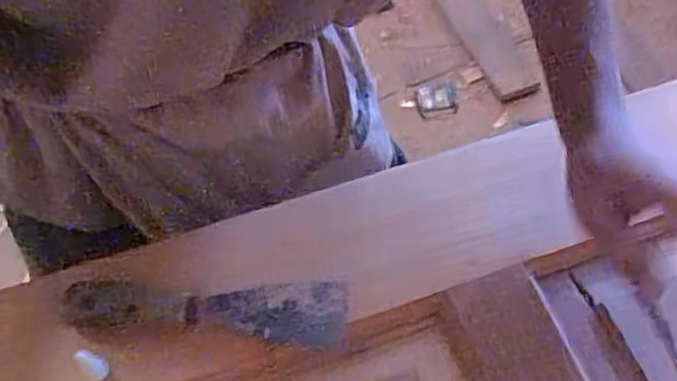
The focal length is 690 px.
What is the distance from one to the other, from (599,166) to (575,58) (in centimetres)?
7.6

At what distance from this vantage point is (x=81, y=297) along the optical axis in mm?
441

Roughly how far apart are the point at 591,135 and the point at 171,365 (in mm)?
306

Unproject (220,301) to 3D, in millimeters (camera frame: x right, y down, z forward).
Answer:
(-77, 72, 450)

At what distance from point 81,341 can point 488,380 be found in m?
0.256

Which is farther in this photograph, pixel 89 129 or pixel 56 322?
pixel 89 129

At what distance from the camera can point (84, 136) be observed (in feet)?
1.704

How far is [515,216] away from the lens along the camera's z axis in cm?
45.2

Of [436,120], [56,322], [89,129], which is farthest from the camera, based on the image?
[436,120]

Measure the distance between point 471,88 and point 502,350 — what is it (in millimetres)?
1417

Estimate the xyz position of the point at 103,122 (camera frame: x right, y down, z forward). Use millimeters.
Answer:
(-176, -51, 520)

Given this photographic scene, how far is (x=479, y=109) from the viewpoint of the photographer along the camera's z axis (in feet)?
5.846

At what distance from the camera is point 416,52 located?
181.1cm

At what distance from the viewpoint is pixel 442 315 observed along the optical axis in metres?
0.458

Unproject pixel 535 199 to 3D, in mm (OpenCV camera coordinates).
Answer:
(127, 6, 448)

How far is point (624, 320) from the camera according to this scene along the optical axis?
0.463 metres

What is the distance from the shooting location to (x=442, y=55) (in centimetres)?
182.4

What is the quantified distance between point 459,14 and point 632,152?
1.760 metres

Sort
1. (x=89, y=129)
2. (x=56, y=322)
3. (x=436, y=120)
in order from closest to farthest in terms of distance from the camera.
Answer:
(x=56, y=322)
(x=89, y=129)
(x=436, y=120)

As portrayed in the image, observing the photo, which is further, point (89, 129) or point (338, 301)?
point (89, 129)

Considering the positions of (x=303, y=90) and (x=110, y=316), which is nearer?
(x=110, y=316)

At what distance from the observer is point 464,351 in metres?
0.449

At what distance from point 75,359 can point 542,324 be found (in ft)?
0.981
